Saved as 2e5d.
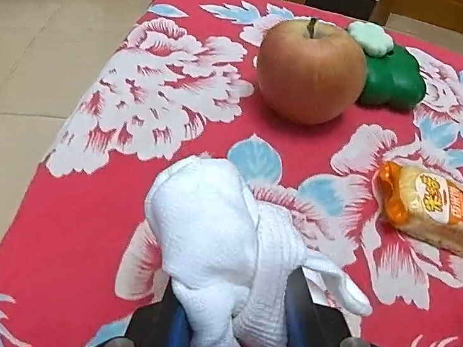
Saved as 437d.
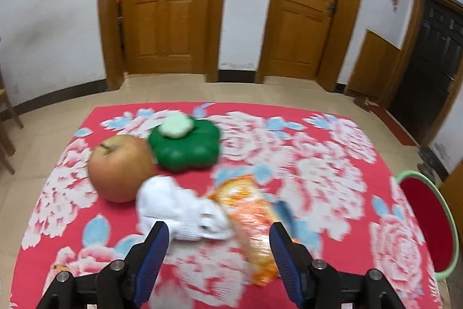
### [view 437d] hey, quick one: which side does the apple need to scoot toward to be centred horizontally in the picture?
right

